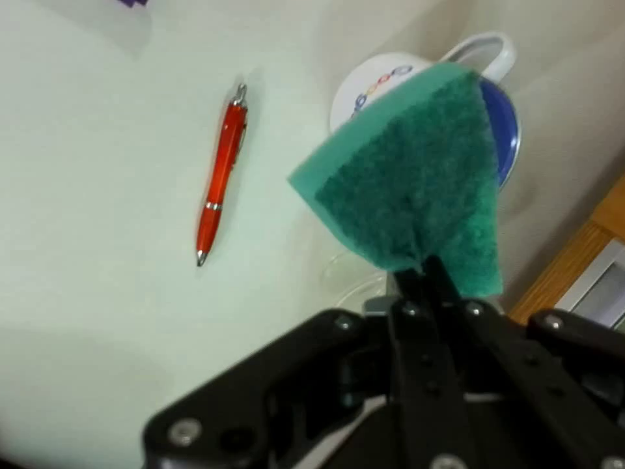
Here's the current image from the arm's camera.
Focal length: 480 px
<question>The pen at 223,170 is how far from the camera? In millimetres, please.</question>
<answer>326</answer>
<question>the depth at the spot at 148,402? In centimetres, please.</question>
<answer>42.8</answer>
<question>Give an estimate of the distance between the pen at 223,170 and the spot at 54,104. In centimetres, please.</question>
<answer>10.5</answer>
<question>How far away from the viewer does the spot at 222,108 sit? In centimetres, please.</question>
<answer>31.3</answer>
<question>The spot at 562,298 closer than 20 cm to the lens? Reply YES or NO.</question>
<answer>NO</answer>
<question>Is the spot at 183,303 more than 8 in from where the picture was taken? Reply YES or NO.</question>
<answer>YES</answer>
